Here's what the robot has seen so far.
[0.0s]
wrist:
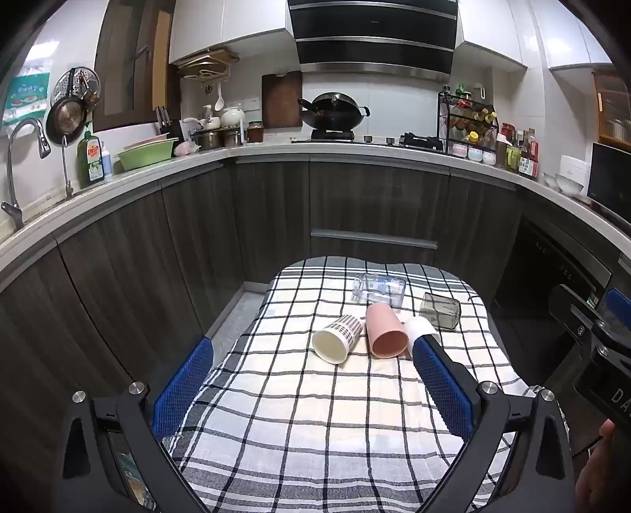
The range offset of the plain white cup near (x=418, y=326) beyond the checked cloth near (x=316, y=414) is 9.0cm.
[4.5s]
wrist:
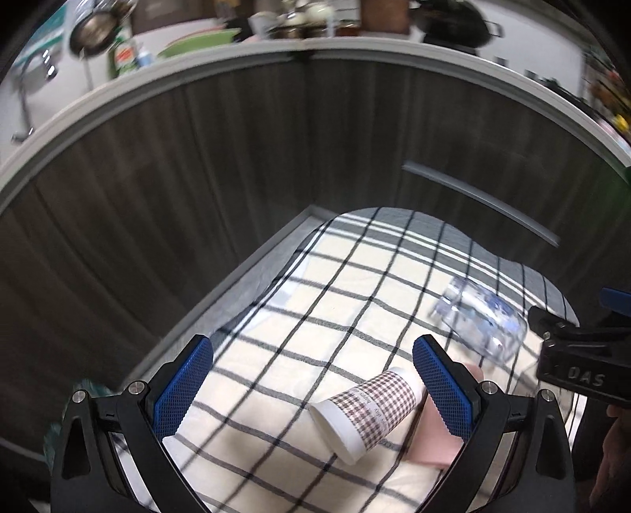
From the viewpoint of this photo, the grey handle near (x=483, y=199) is 57.8cm away.
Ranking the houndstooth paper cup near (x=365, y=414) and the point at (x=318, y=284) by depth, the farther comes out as the point at (x=318, y=284).
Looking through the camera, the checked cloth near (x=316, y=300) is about 31.6cm away.
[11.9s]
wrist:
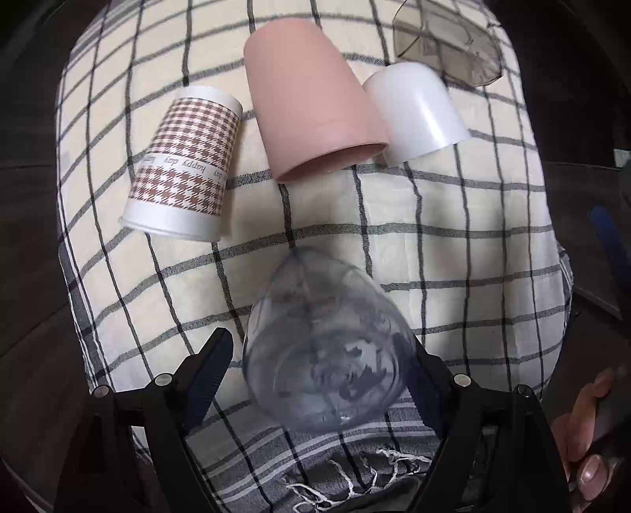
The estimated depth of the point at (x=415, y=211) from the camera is 18.9cm.
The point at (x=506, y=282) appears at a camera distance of 21.5cm.
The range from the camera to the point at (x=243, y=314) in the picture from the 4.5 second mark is 30.7cm.
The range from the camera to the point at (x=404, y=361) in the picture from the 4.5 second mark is 25.7cm.
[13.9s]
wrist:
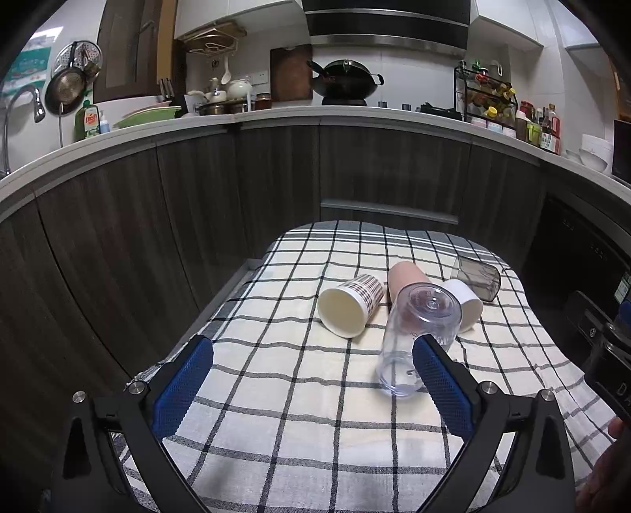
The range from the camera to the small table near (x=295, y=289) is 41.1cm.
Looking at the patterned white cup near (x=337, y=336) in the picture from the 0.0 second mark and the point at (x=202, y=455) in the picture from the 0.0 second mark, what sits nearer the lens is the point at (x=202, y=455) in the picture from the 0.0 second mark.
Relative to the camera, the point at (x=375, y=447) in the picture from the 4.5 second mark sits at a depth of 19.5cm.
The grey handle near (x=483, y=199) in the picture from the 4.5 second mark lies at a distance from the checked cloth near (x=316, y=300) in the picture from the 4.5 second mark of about 62.8cm.
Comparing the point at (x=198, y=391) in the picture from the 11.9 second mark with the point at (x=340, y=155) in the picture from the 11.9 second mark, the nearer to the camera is the point at (x=198, y=391) in the picture from the 11.9 second mark.
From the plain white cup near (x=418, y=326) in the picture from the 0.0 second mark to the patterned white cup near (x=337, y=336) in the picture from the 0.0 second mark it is 16.1cm.
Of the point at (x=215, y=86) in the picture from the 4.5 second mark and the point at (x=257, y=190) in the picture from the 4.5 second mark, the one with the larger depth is the point at (x=257, y=190) in the picture from the 4.5 second mark.
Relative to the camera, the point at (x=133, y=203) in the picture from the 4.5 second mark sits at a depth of 43.8cm.
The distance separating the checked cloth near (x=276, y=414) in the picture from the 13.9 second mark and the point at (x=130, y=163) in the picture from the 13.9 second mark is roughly 66.7cm.
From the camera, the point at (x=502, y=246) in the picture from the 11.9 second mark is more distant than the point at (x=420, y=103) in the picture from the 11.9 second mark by 9.8cm.
